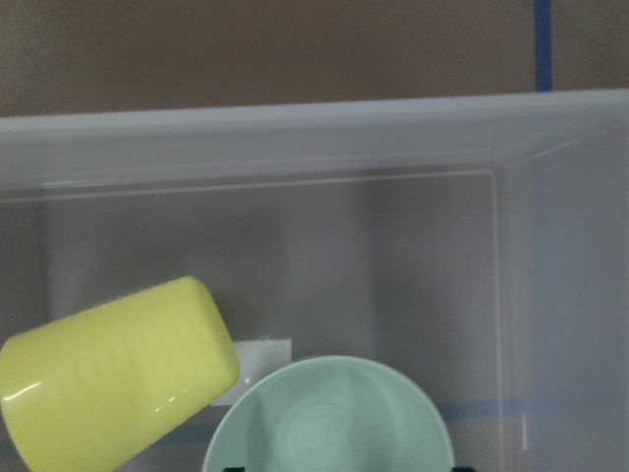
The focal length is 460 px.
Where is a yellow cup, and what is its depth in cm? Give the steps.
Position in the image: (99, 381)
Opposite edges: (92, 309), (142, 450)
Size in the image = √((142 − 92)² + (450 − 309)²) = 150 px
True size ≈ 6.4 cm
Distance = focal length × true size / size in the image = 460 × 6.4 / 150 = 19.6 cm
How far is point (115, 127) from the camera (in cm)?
15.1
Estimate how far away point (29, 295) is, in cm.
24.6
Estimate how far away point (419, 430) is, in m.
0.242
